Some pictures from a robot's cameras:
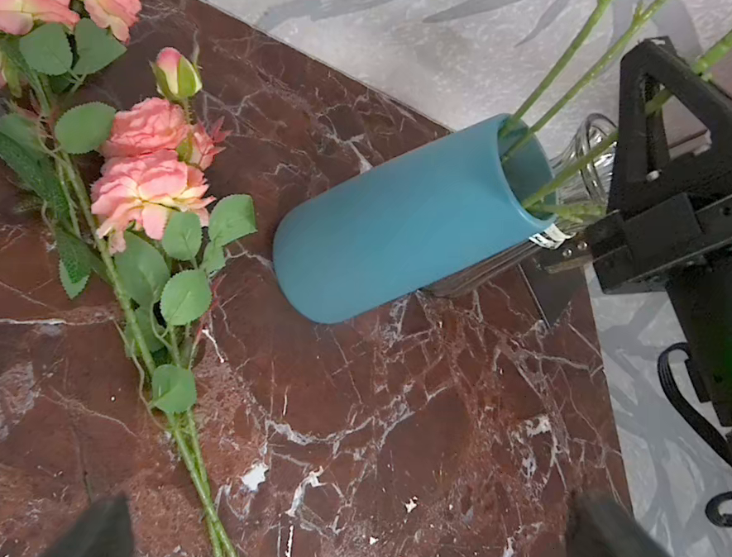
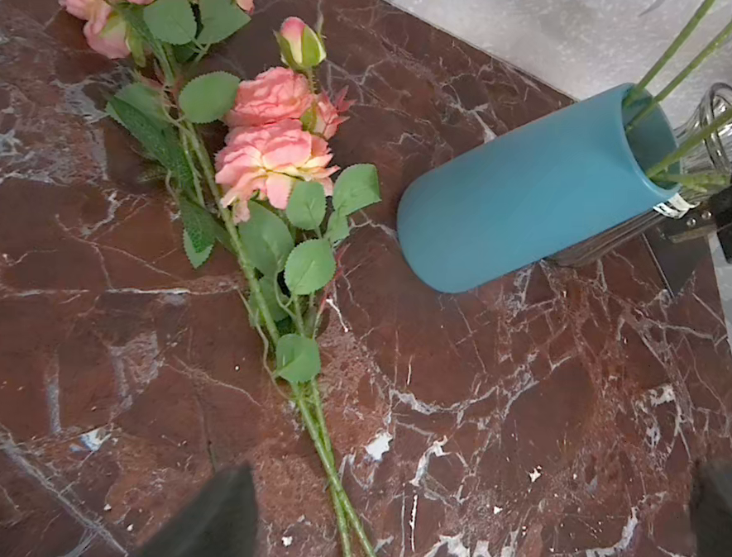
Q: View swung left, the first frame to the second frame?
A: yes
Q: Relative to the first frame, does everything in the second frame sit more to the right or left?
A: right
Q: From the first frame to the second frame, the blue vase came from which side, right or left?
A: left
